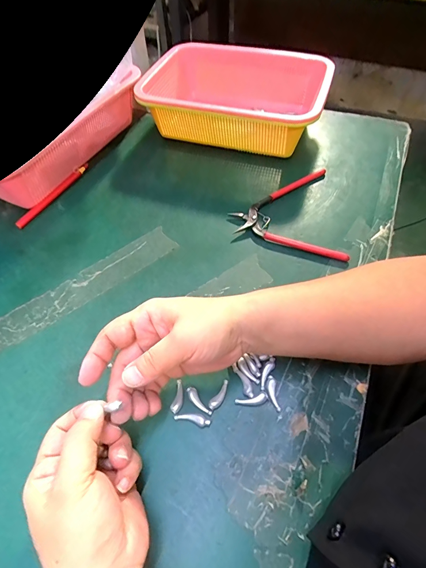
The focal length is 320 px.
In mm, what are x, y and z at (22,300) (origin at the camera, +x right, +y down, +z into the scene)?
(-212, 18, 361)

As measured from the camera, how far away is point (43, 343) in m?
0.330

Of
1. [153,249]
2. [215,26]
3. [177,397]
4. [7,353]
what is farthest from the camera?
[215,26]

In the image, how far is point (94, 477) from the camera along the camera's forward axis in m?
0.197

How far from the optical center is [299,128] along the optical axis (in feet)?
1.379

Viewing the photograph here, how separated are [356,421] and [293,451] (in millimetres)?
61

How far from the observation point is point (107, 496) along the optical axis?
0.649ft

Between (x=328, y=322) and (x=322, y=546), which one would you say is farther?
(x=328, y=322)

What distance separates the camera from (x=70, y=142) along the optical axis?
43.9 centimetres

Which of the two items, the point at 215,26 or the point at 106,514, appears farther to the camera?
the point at 215,26

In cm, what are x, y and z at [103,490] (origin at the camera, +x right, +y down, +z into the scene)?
(-6.7, 12.6, 19.8)

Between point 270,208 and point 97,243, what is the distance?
8.85 inches

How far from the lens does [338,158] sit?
48.0 centimetres

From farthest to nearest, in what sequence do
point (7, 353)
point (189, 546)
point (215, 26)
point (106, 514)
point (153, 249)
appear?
point (215, 26) > point (153, 249) > point (7, 353) > point (189, 546) > point (106, 514)

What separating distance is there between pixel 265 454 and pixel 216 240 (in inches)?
9.41

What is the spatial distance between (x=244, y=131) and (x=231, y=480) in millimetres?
419

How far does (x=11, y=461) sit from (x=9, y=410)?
4.4 centimetres

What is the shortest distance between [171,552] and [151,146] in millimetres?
500

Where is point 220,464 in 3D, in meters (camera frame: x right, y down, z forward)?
(0.006, 0.146, 0.262)

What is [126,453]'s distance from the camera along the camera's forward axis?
0.752 ft

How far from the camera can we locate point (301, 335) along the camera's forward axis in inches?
10.36

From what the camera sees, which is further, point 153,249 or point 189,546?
point 153,249

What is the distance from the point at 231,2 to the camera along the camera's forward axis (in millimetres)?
1601
